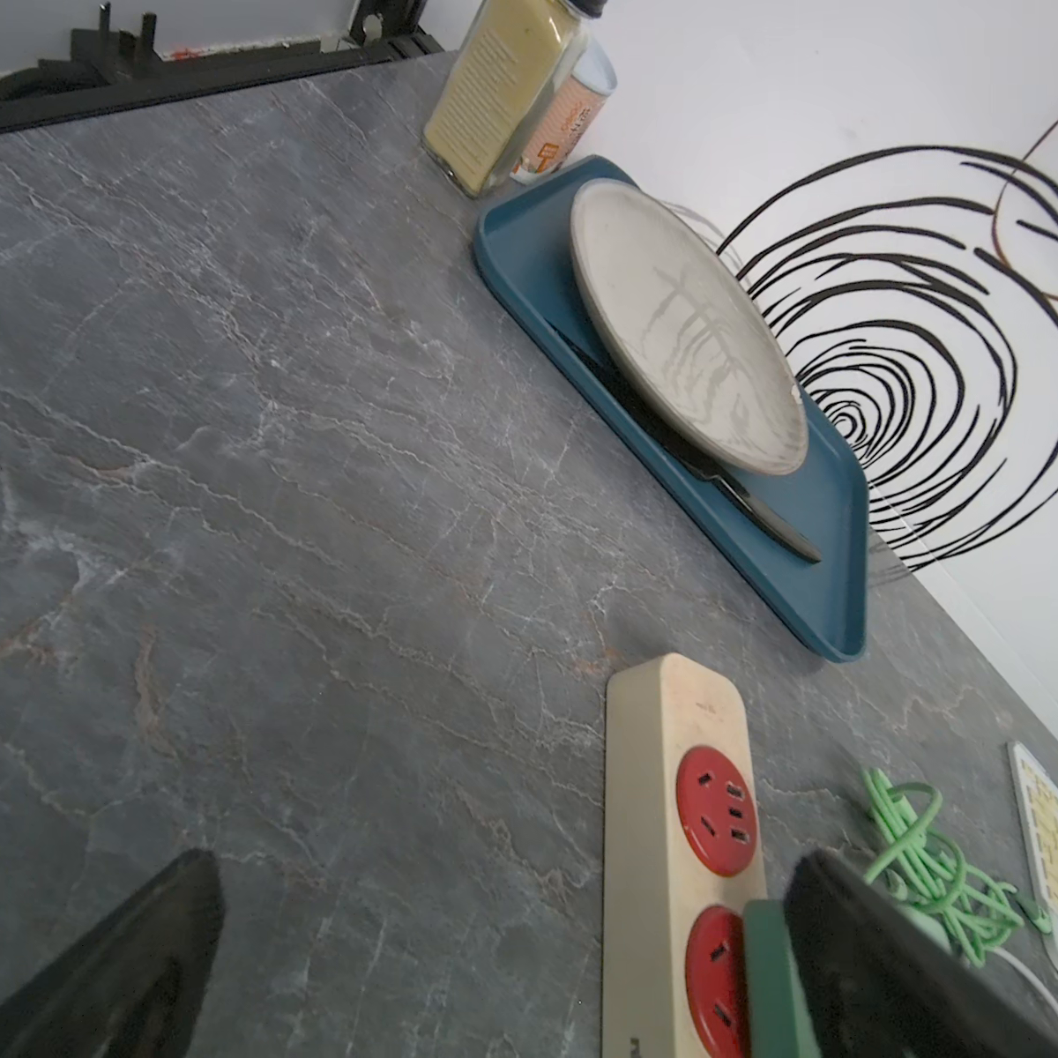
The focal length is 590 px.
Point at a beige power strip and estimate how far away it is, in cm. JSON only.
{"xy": [675, 997], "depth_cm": 15.7}
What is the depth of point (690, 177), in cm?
42.3
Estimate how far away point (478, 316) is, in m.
0.28
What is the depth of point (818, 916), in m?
0.09
